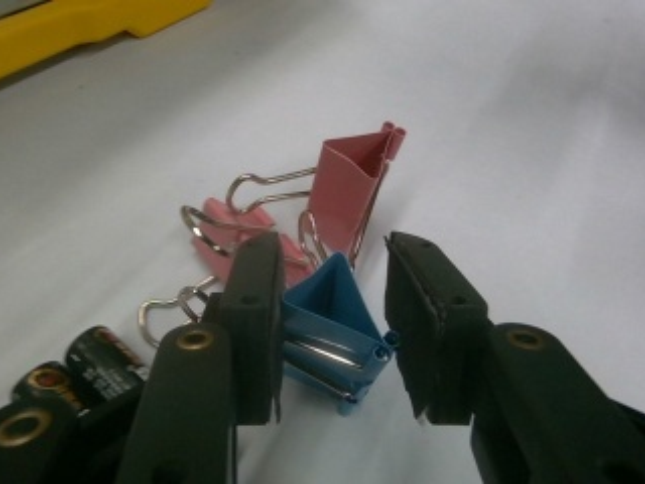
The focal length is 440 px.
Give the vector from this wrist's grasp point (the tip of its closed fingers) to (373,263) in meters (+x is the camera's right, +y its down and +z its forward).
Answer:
(0.016, 0.000, 0.043)

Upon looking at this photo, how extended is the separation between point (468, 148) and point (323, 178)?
0.352 ft

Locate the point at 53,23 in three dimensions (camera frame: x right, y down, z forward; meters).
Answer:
(-0.114, -0.092, 0.175)

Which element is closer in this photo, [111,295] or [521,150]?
[111,295]

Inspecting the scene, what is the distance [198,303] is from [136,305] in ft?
0.063

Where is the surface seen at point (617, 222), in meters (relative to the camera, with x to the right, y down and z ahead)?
(0.124, -0.008, 0.192)

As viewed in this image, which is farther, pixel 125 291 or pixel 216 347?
pixel 125 291

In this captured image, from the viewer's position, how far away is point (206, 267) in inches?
5.70

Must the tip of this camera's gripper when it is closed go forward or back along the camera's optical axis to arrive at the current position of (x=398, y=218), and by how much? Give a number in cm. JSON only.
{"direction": "forward", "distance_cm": 6.0}

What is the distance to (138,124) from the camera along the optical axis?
17.9 centimetres

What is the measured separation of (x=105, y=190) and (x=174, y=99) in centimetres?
5.9

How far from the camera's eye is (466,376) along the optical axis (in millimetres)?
70

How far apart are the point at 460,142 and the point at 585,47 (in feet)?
0.472

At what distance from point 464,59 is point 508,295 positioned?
152mm

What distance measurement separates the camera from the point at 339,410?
125 millimetres

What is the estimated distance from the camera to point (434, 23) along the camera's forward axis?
27.0cm

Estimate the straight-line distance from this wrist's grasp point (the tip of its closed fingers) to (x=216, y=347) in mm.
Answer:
54

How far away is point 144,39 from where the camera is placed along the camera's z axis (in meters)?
0.214

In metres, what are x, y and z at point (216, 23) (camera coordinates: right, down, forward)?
(-0.058, -0.119, 0.233)

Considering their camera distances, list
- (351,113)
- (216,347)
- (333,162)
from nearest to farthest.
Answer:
(216,347), (333,162), (351,113)

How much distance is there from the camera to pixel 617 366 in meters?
0.151

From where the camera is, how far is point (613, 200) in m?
0.200

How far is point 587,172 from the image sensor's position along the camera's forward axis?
209 millimetres

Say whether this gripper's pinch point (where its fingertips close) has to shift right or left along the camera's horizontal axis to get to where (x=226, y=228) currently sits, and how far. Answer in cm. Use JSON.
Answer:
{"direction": "left", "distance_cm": 3.0}

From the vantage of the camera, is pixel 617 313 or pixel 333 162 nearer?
pixel 333 162

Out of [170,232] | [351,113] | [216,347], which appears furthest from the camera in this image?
[351,113]

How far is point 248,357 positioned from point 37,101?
0.171 metres
